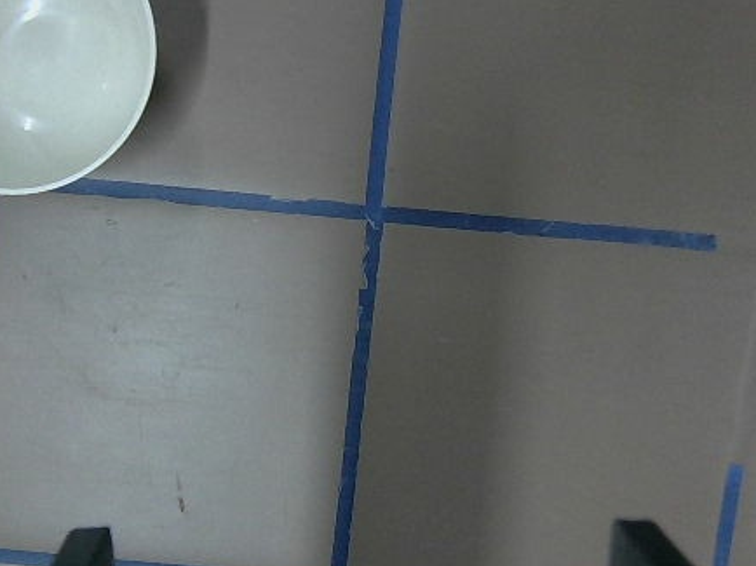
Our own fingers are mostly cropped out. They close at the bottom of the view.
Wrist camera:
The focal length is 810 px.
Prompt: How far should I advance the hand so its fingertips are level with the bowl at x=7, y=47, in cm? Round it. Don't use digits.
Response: Thirty-four centimetres.

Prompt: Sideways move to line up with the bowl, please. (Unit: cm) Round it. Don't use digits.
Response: Eighteen centimetres left.

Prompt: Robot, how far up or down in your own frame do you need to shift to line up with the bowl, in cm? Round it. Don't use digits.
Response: Fourteen centimetres up.

